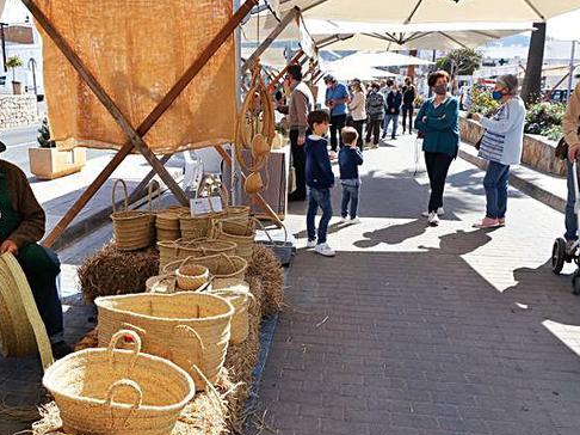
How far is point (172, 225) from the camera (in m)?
4.492
